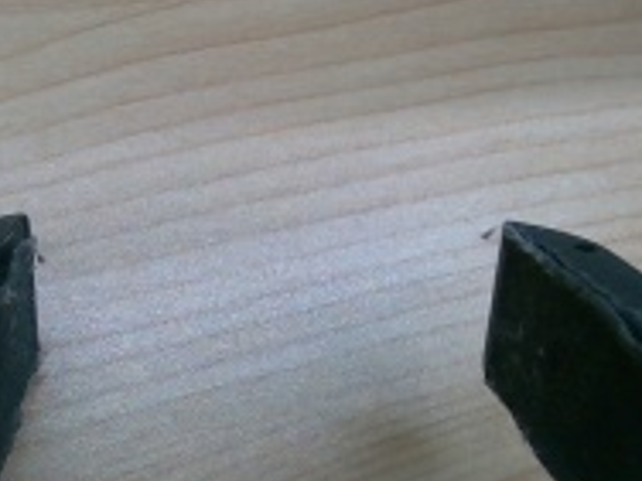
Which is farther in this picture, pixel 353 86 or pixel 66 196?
pixel 353 86

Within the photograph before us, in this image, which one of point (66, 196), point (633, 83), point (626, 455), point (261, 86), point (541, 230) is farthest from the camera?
point (633, 83)

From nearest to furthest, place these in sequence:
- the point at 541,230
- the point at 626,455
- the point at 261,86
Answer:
the point at 626,455 < the point at 541,230 < the point at 261,86

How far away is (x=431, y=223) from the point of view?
140mm

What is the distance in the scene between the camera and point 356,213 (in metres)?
0.136

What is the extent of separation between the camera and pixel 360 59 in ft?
0.514

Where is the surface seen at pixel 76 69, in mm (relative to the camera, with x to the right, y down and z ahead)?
(-45, -32, 132)

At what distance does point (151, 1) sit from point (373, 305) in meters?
0.076

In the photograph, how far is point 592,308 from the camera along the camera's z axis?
0.081 meters

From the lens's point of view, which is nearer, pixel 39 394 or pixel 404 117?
pixel 39 394

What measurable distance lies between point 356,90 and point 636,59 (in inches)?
2.91

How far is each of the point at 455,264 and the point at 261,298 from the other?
37 millimetres

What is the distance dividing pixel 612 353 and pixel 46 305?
0.246ft

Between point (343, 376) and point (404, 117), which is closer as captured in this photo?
point (343, 376)

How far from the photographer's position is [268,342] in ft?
0.382

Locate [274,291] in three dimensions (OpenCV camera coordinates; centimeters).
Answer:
(-0.8, 0.8, 12.2)

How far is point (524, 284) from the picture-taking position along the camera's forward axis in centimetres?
9.2

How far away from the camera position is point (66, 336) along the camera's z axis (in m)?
0.106

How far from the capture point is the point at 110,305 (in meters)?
0.110

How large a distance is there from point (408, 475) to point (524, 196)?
2.47 inches

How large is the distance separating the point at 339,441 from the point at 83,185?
58 millimetres

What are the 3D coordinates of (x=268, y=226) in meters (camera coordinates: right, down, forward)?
(-0.009, -0.002, 0.128)

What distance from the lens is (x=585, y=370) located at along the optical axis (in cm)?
8.1
